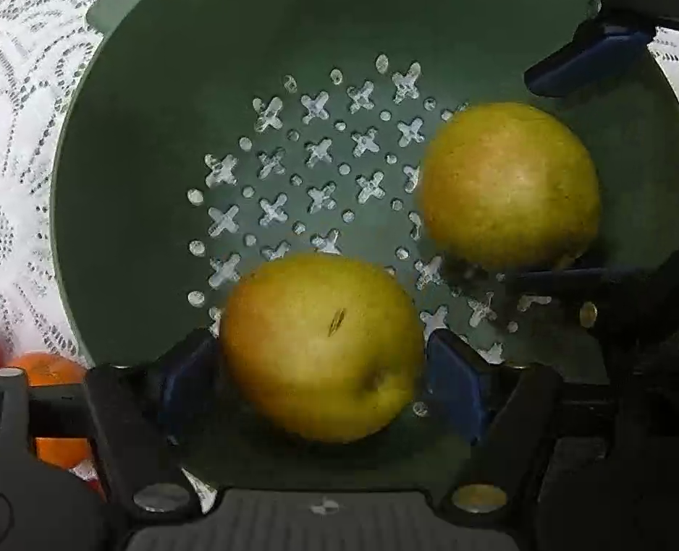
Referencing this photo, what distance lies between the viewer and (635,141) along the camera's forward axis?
165 mm

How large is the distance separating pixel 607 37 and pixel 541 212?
59mm

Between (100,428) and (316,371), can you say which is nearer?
(100,428)

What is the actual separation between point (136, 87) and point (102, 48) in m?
0.021

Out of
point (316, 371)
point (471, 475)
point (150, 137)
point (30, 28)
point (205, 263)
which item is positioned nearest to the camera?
point (471, 475)

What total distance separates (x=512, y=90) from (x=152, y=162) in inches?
5.67

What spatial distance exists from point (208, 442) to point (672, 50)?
0.298 meters

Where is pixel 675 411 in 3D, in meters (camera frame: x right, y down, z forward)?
(0.058, 0.025, 0.079)

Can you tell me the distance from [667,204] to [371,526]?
0.490ft

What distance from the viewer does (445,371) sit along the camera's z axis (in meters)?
0.130

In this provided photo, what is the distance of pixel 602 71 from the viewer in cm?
15.1

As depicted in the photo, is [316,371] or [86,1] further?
[86,1]

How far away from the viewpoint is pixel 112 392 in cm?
9.1

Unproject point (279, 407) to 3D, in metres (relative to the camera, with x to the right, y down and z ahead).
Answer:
(-0.016, 0.035, 0.138)

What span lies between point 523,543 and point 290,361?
0.280 ft

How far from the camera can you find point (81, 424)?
92 millimetres

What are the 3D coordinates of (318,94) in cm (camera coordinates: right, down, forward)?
(-0.9, -7.9, 22.6)

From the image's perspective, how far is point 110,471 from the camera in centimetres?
6.8

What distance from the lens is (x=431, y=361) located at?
0.140m

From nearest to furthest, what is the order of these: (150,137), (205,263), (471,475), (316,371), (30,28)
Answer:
(471,475), (316,371), (150,137), (205,263), (30,28)

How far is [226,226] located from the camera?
0.710 feet

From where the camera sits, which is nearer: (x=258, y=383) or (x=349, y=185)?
(x=258, y=383)

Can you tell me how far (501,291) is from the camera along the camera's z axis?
216mm
